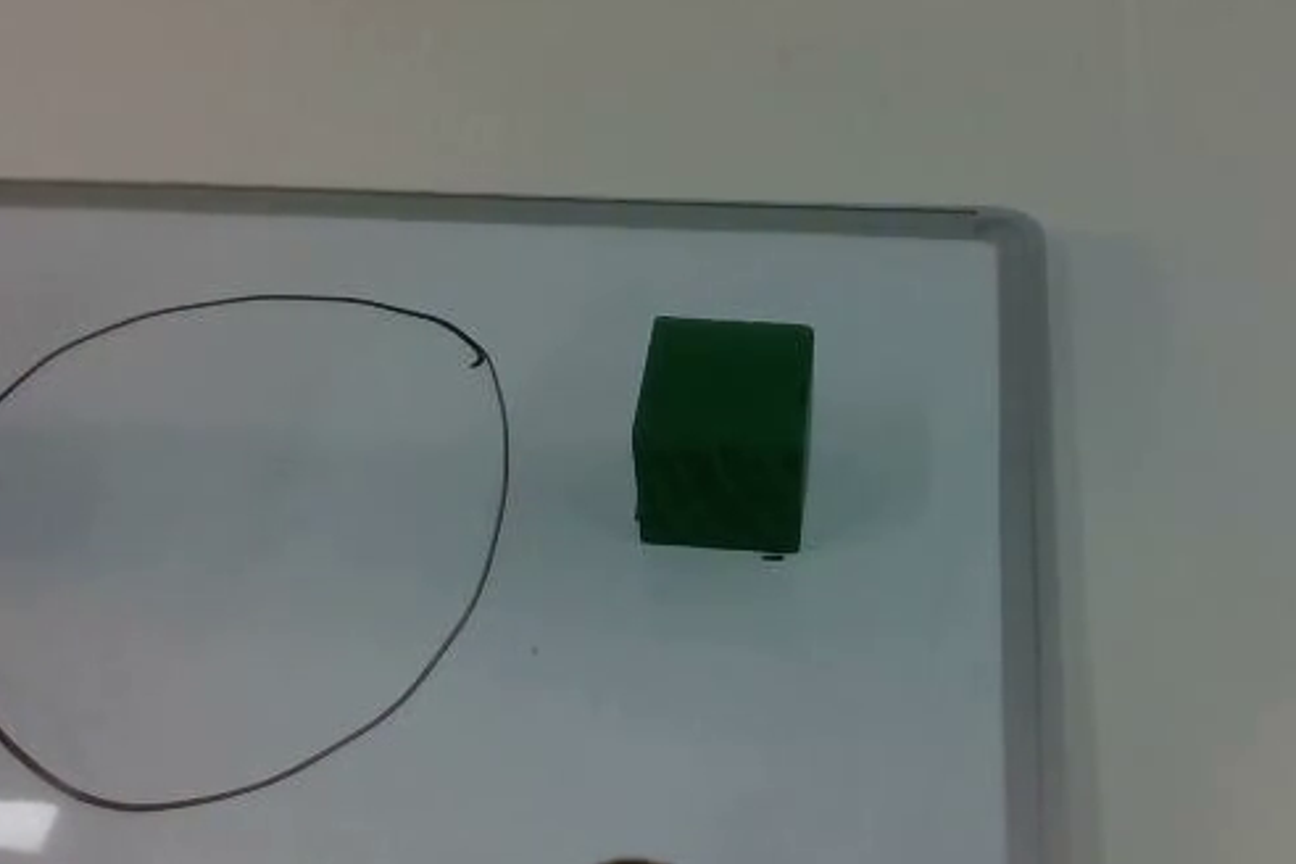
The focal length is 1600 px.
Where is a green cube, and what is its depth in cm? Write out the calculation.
Pixel: (723, 430)
Opposite edges: (715, 549), (727, 322)
Apparent span = √((727 − 715)² + (549 − 322)²) = 227 px
Actual span ≈ 6.8 cm
Depth = focal length × actual span / apparent span = 1600 × 6.8 / 227 = 47.9 cm
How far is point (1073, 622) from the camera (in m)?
0.467
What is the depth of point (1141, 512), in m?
0.494
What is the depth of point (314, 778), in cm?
43.7
